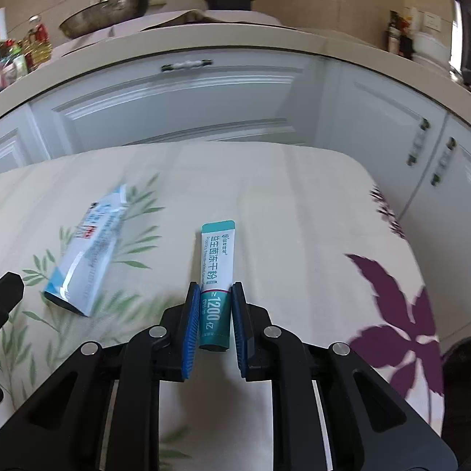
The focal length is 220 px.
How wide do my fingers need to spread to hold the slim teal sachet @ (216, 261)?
0.016 m
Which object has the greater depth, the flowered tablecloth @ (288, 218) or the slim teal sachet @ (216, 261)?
The flowered tablecloth
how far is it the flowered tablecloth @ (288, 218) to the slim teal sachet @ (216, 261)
0.075 m
